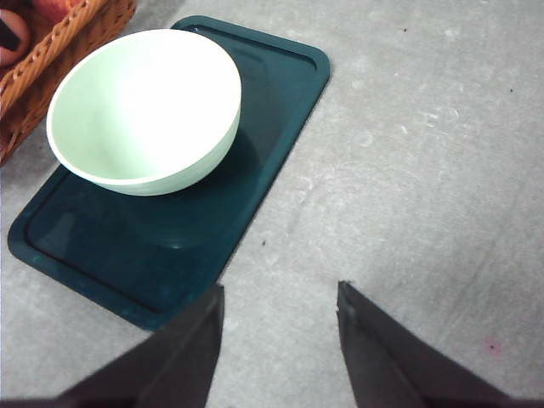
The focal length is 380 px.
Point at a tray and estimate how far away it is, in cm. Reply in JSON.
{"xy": [140, 255], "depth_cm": 27.8}
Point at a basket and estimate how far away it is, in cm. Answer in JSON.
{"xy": [29, 82], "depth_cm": 28.8}
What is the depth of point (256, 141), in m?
0.31
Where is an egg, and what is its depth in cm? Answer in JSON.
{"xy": [15, 33], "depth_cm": 34.3}
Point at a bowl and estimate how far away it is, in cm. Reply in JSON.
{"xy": [144, 114], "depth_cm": 31.3}
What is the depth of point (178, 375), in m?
0.08
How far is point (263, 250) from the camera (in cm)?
27.5
